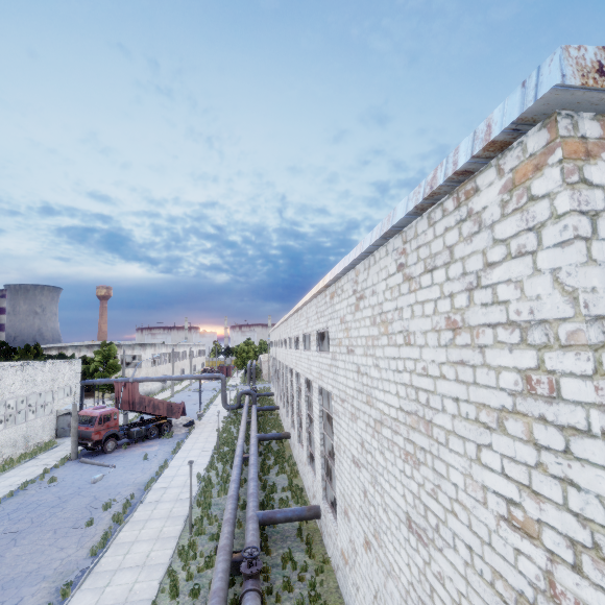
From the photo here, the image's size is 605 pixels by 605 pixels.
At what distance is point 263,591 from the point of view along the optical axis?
468 inches

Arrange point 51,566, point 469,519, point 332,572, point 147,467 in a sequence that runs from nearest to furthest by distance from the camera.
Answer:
point 469,519
point 332,572
point 51,566
point 147,467

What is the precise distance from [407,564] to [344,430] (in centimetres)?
466

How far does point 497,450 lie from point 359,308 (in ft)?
18.2

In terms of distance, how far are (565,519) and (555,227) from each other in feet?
9.15

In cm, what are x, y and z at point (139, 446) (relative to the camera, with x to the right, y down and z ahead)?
(-1495, 1330, 3090)

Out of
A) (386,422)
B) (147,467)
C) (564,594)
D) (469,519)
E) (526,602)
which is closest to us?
(564,594)

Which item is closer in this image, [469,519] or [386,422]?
[469,519]

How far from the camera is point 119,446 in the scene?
31.2m

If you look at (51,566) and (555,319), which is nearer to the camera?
(555,319)

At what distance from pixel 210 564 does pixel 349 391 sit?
388 inches

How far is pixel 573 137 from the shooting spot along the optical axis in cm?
315

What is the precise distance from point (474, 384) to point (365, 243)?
171 inches

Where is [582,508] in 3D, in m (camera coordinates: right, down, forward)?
(2.53, 1.86, 2.96)

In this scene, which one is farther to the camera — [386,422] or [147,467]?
[147,467]

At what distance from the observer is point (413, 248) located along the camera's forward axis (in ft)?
19.9

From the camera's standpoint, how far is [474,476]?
4463mm

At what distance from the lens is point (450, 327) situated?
4959 mm

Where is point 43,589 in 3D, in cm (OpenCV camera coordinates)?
(-979, 1088, 1278)

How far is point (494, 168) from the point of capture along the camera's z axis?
13.1 feet

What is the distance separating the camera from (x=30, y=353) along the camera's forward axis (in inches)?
1765

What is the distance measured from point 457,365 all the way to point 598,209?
2.53 metres

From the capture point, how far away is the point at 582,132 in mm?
3167
